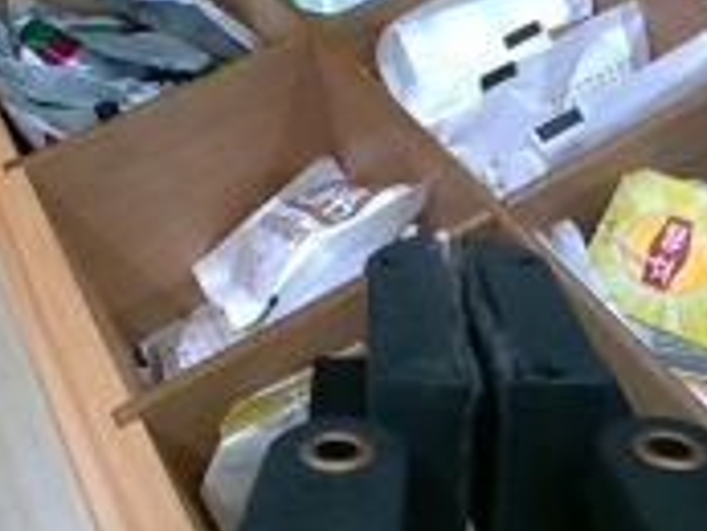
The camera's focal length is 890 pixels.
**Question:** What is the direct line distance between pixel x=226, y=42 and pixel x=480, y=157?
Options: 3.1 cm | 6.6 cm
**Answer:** 6.6 cm

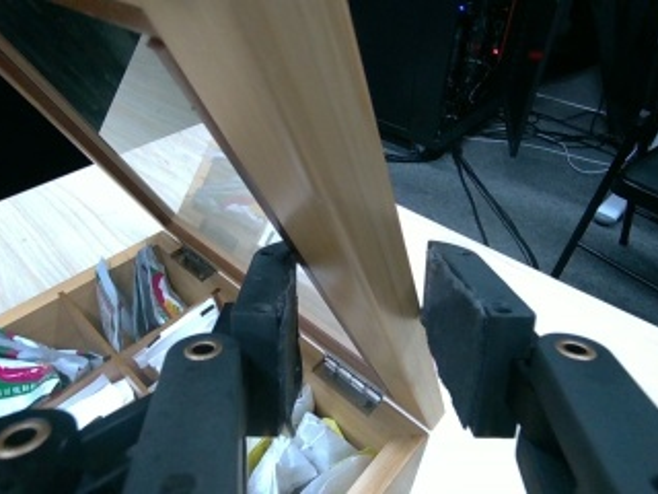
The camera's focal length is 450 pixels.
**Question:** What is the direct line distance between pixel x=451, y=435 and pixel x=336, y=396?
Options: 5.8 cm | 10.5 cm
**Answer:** 10.5 cm

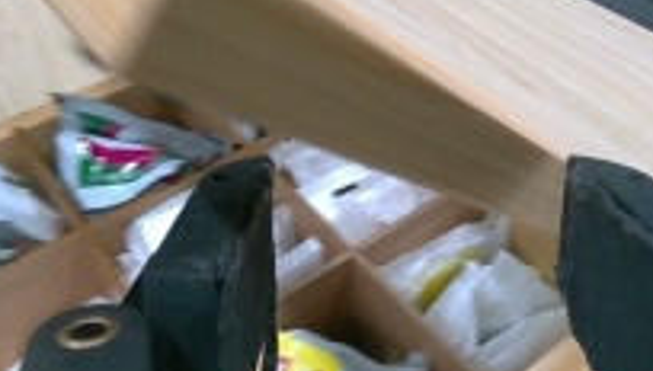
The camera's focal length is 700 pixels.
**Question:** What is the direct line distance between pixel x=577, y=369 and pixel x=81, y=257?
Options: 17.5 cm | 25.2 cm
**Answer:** 17.5 cm

